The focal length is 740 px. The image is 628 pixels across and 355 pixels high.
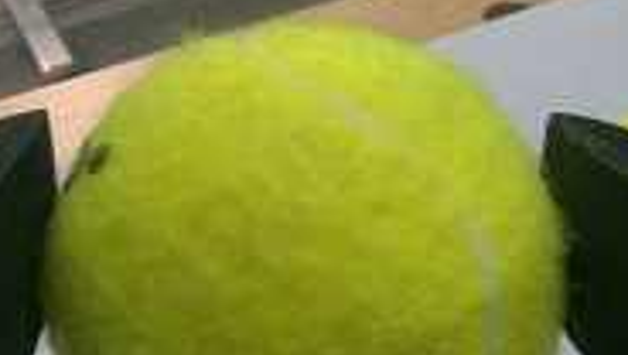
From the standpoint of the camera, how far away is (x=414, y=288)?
0.082 metres

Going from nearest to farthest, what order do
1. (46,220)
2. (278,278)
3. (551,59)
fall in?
1. (278,278)
2. (46,220)
3. (551,59)

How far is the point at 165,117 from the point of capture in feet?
0.296

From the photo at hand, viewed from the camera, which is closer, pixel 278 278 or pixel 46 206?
pixel 278 278

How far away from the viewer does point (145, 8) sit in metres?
1.822

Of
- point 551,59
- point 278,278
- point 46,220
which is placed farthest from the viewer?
point 551,59

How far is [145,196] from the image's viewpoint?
87 mm

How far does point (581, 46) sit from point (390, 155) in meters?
0.439

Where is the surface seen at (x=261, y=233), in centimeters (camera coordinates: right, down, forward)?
(-0.6, 0.6, 8.2)

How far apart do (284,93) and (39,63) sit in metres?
1.627

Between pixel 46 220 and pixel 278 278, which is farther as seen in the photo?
pixel 46 220

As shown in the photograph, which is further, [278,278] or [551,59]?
[551,59]

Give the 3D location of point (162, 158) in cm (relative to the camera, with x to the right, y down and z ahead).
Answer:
(-1.8, -0.2, 8.8)

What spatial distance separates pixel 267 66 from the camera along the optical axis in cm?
9.0

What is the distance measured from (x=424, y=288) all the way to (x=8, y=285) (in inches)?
1.96

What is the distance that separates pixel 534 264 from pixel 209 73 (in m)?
0.046

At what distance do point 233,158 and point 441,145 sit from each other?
0.081 ft

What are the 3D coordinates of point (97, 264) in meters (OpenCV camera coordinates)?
(-0.027, 0.011, 0.089)

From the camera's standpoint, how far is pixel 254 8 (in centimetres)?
185.6

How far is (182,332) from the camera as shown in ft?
0.274

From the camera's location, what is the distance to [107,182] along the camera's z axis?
0.091m

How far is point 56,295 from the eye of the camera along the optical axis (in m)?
0.095
